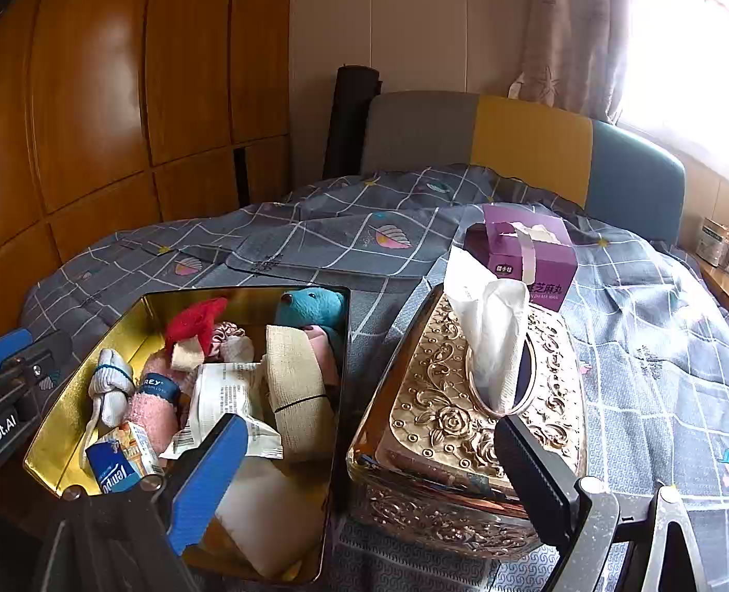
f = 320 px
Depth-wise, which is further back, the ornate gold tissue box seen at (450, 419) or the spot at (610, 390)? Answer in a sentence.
Out of the ornate gold tissue box seen at (450, 419) and the spot at (610, 390), the one further from the camera is the spot at (610, 390).
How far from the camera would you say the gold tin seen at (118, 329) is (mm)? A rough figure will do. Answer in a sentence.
The gold tin seen at (118, 329) lies at roughly 298 mm from the camera.
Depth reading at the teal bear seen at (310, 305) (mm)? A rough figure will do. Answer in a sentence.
Judging by eye, the teal bear seen at (310, 305) is 291 mm from the camera.
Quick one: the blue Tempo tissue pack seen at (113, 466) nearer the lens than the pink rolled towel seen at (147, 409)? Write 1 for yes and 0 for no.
1
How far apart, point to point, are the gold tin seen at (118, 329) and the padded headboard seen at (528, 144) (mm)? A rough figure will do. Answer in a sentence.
A string stretched from the gold tin seen at (118, 329) to the padded headboard seen at (528, 144) would measure 1080 mm.
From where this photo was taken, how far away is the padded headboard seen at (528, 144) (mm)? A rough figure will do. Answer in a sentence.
In camera coordinates, the padded headboard seen at (528, 144) has a depth of 815 mm.
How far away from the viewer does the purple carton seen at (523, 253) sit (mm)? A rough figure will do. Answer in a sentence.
From the viewpoint of this photo, the purple carton seen at (523, 253) is 248 mm away.
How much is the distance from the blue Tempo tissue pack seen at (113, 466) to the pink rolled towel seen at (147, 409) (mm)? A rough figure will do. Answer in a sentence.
As the crow flies, the blue Tempo tissue pack seen at (113, 466) to the pink rolled towel seen at (147, 409) is 64 mm.
